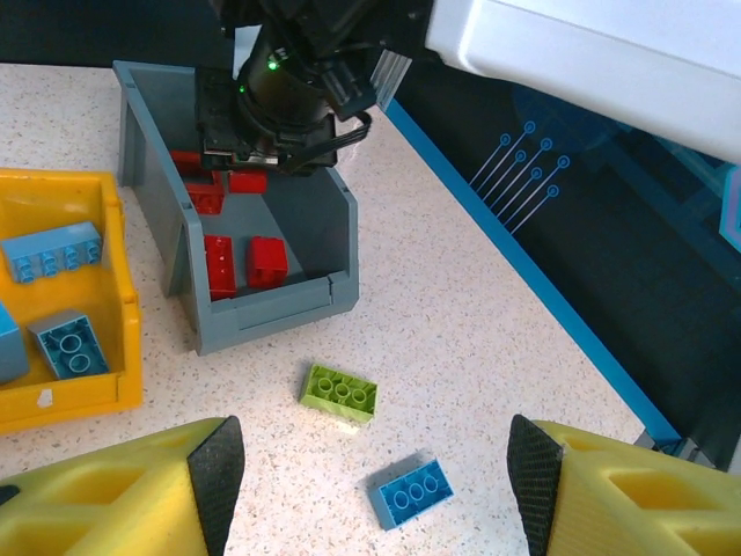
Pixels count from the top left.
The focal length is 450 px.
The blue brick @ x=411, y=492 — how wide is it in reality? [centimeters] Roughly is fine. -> Probably around 3 cm.
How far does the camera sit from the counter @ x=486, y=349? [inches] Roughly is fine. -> I'd say 21 in.
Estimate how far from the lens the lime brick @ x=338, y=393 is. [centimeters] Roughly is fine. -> Roughly 40 cm from the viewpoint.
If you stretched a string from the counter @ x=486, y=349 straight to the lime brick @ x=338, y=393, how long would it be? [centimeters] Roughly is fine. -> Roughly 21 cm in a straight line.
